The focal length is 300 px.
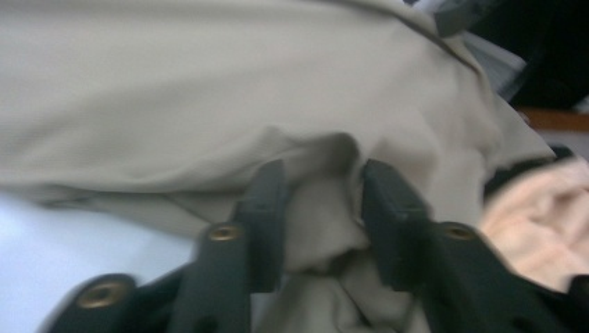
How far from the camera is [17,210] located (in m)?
0.092

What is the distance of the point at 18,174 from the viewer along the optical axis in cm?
9.3

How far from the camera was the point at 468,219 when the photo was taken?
0.432 feet

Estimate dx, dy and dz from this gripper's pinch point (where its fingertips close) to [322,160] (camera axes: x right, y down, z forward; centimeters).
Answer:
(0.1, -0.9, 0.5)

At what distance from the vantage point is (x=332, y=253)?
3.99 inches

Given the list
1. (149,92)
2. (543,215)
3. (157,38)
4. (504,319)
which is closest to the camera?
(504,319)

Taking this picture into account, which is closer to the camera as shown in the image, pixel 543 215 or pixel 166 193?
pixel 166 193

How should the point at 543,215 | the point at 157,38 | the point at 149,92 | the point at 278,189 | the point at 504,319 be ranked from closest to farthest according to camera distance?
the point at 504,319 → the point at 278,189 → the point at 149,92 → the point at 157,38 → the point at 543,215

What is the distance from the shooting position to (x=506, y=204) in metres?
0.201

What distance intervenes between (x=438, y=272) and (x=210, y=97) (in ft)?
0.344

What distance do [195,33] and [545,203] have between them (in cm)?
24.6

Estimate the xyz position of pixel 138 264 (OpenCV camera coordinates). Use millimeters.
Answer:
(-46, 30, 90)

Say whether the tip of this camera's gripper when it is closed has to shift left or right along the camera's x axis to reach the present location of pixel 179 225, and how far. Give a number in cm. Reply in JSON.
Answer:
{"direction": "left", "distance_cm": 4.7}

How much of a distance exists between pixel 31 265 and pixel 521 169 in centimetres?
28.4

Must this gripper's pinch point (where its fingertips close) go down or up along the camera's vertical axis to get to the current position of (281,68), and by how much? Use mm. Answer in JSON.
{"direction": "up", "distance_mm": 54}

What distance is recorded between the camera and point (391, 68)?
0.162 meters

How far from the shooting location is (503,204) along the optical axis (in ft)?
0.660

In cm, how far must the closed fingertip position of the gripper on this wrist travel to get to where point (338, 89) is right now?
5.7

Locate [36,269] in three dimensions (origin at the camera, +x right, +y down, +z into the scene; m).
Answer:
(-0.087, 0.036, 0.102)

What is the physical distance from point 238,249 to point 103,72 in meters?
0.103

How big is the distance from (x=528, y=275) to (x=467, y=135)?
0.097 metres

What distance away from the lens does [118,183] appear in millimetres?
95

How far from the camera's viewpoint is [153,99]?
11.7 centimetres

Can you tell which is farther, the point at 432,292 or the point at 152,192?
the point at 152,192

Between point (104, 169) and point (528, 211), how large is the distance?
24.5 centimetres

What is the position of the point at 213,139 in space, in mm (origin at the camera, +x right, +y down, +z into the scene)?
(-31, -10, 115)

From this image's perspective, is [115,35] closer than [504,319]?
No
